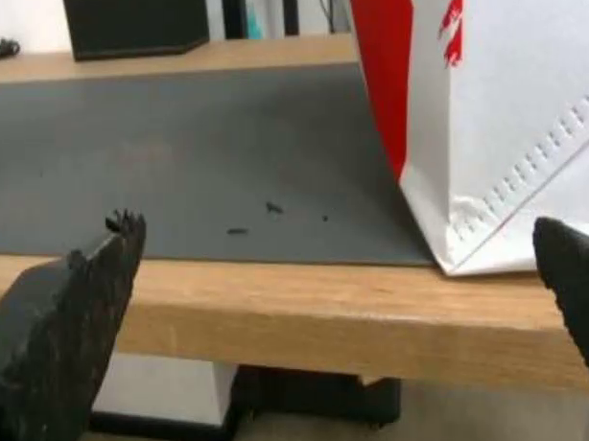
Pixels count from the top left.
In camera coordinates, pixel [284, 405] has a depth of 1246 millimetres.
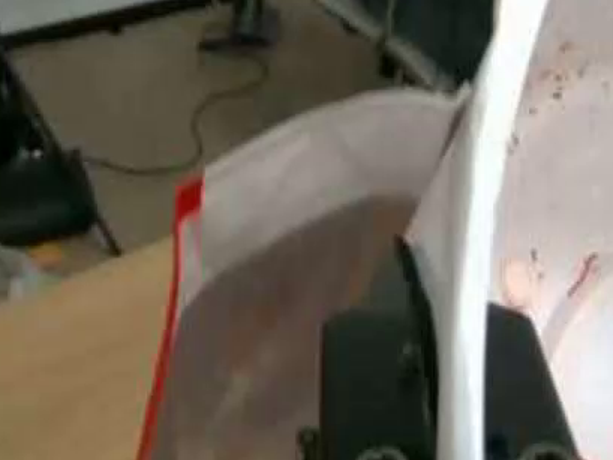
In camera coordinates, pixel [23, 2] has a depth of 2754 millimetres.
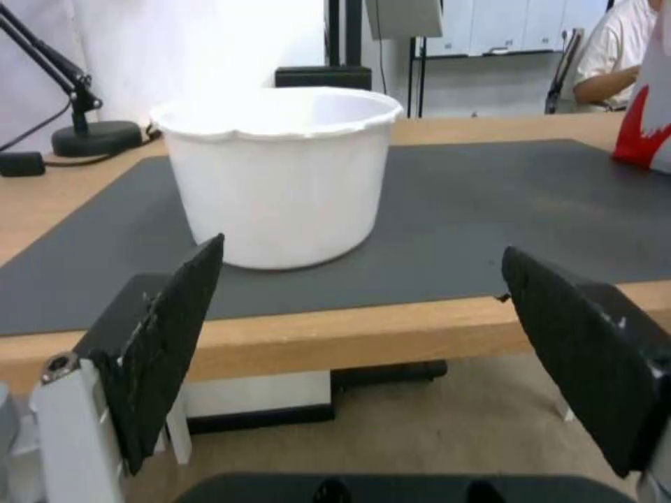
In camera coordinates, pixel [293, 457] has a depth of 1065 millimetres.
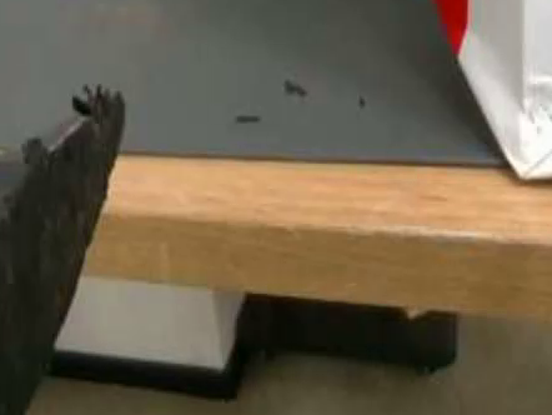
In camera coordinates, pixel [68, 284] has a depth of 107 millimetres.
